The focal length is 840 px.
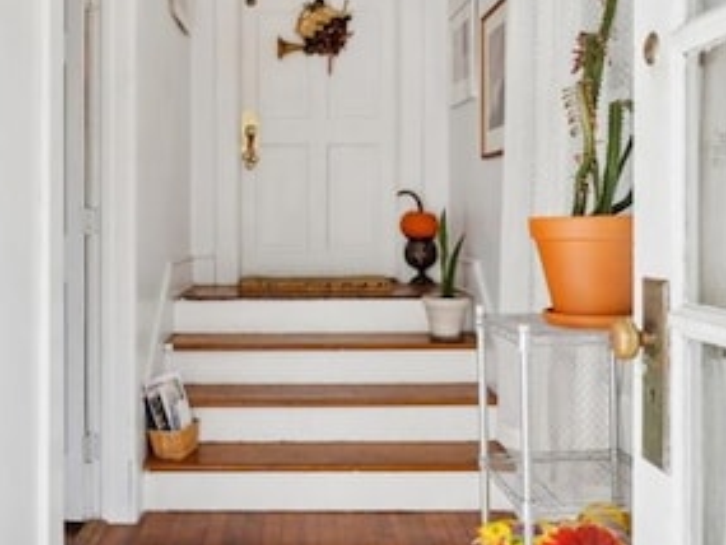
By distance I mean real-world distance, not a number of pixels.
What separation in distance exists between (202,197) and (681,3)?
3.80 metres

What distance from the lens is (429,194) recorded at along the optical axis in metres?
4.57

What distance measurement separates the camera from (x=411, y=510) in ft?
9.66

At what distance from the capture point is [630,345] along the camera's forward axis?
97cm

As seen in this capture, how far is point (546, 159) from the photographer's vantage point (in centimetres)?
242

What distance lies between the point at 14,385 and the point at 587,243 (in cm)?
116

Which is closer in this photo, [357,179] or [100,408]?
[100,408]

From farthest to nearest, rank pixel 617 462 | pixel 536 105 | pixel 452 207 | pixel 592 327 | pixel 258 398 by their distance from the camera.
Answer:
1. pixel 452 207
2. pixel 258 398
3. pixel 536 105
4. pixel 617 462
5. pixel 592 327

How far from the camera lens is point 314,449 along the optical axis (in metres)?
3.08

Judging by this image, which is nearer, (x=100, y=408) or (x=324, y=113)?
(x=100, y=408)

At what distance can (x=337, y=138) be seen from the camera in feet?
15.1

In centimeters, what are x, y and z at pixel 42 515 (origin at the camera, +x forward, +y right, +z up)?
(181, -71, -53)

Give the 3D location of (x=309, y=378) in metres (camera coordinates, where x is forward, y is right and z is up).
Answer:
(3.45, -0.23, -0.43)

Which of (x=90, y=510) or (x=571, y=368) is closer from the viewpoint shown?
(x=571, y=368)

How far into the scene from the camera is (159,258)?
11.1 feet

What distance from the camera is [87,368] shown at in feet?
9.09

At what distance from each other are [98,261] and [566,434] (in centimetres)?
158

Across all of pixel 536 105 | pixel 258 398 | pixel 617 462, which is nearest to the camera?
pixel 617 462

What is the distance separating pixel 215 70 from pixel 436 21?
1.22 metres

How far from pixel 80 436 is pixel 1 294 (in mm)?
1311

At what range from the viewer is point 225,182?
453 cm

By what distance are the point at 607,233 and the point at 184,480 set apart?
190 cm

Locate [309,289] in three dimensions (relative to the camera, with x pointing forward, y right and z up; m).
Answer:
(4.04, -0.27, -0.08)
